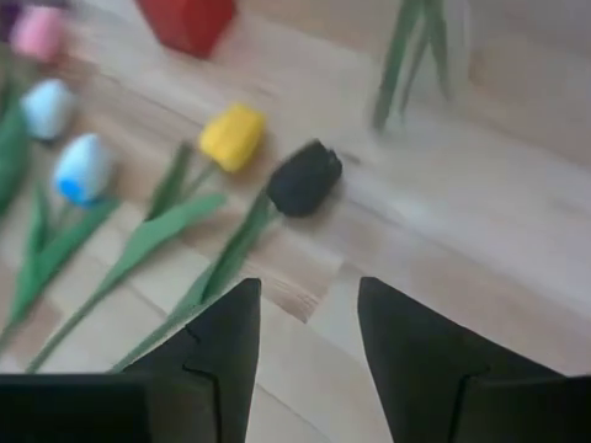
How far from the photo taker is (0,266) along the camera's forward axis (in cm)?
28.8

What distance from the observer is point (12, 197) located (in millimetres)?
304

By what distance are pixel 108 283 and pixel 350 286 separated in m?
0.16

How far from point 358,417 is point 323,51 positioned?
23.4cm

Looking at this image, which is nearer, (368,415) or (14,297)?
(368,415)

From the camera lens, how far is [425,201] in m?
0.24

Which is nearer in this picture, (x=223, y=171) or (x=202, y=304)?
(x=202, y=304)

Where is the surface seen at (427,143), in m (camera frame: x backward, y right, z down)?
(-0.247, 0.080, -0.047)

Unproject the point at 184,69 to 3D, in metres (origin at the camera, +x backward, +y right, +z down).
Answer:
(-0.304, -0.086, -0.118)

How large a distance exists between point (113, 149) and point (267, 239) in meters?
0.15

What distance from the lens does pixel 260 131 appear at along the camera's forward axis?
0.847 ft

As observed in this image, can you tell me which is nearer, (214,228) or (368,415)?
(368,415)

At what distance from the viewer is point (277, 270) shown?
0.798 ft

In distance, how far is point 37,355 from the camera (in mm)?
260

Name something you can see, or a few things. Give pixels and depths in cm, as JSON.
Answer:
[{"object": "yellow tulip", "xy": [232, 135], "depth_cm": 24.7}]

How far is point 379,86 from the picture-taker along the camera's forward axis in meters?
0.26

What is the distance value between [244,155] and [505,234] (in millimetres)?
158

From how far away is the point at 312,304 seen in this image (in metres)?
0.23
